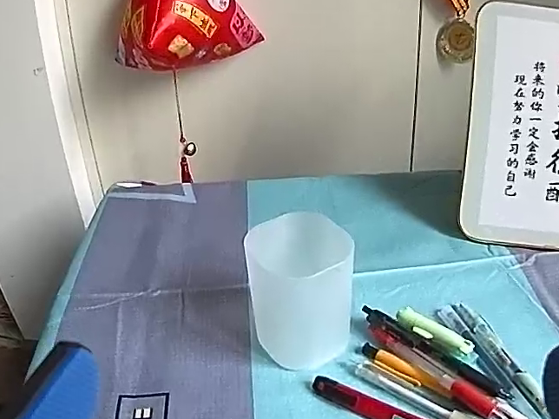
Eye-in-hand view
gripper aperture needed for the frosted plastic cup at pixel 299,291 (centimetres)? 7.2 centimetres
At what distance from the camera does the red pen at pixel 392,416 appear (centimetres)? 34.1 centimetres
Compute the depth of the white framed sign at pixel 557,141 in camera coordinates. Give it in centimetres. 49.1 centimetres
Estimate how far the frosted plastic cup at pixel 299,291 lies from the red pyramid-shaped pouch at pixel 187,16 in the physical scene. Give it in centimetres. 40.1 centimetres
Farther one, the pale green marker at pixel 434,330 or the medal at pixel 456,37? The medal
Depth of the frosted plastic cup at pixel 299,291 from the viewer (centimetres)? 34.3 centimetres
